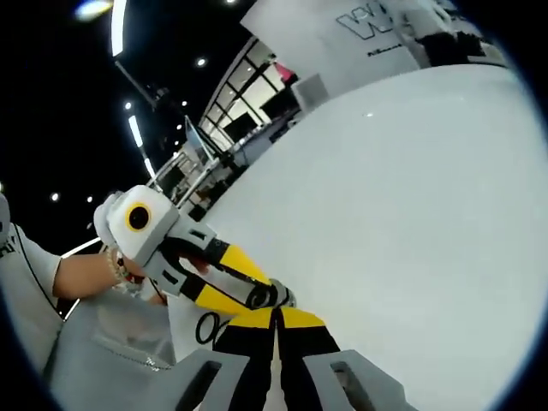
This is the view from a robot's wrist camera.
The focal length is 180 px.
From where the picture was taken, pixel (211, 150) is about 0.807m away.
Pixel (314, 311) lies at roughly 0.121m from the camera.
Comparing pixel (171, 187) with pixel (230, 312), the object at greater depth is pixel (171, 187).
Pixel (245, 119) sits 2.512m from the camera.
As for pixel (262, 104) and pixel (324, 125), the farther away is pixel (262, 104).
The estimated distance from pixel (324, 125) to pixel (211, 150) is 0.572m.
